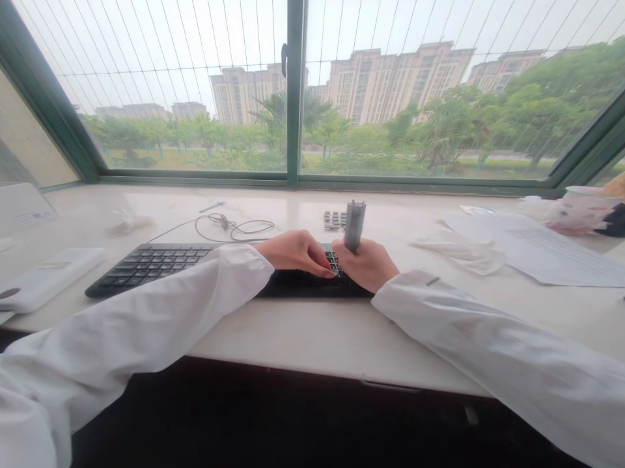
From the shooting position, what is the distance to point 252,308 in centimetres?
26.0

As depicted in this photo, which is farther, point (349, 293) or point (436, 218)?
point (436, 218)

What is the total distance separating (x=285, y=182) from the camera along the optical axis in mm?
787

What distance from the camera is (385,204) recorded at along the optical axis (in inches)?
27.77

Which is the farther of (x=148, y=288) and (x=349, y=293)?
(x=349, y=293)

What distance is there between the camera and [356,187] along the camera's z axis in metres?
0.831

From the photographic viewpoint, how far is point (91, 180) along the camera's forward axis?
0.855 meters

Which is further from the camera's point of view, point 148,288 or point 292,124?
point 292,124

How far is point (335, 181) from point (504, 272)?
0.599 m

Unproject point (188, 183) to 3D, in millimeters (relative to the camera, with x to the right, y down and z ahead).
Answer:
(-550, -297, 836)

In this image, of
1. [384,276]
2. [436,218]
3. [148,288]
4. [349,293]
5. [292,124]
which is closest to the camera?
[148,288]

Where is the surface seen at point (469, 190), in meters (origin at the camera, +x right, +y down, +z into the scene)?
(0.591, -0.220, 0.837)

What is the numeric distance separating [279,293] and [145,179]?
39.03 inches

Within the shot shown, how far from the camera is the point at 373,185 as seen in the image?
830mm

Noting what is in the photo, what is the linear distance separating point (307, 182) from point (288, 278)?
0.615 metres

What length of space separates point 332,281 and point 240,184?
0.712m

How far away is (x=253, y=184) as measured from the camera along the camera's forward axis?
0.810 metres

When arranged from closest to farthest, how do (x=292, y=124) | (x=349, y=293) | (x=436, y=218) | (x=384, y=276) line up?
1. (x=384, y=276)
2. (x=349, y=293)
3. (x=436, y=218)
4. (x=292, y=124)

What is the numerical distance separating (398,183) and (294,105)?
513 mm

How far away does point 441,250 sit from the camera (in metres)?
0.407

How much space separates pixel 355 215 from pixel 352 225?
0.061 ft

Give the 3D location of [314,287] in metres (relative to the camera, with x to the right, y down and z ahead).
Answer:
(0.003, 0.105, 0.301)

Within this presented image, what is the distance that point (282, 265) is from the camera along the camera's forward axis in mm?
275
